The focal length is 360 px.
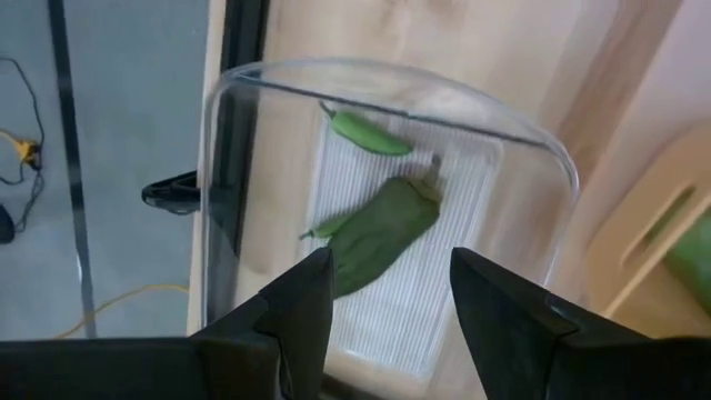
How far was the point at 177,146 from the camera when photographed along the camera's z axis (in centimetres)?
136.6

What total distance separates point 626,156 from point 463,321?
180 mm

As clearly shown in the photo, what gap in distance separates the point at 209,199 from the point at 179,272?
1.485 metres

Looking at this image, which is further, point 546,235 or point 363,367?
point 363,367

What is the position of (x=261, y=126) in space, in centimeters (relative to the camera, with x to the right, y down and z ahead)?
(-7.2, -5.8, 26.7)

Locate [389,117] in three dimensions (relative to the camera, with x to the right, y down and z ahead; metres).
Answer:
(0.020, -0.057, 0.237)

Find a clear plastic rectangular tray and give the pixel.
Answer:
(522, 150)

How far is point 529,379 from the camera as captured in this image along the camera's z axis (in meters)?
0.066

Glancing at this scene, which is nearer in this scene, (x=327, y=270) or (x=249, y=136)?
(x=327, y=270)

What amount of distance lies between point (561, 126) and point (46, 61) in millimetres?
1904

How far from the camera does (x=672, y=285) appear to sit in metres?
0.208

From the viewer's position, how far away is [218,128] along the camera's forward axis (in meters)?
0.264

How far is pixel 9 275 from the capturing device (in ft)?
6.490

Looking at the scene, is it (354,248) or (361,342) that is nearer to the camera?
(354,248)

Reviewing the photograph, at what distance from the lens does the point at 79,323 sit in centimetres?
192.3

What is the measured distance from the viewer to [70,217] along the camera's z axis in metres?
1.674

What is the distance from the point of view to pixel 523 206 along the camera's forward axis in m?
0.233

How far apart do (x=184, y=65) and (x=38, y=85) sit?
2.489 feet
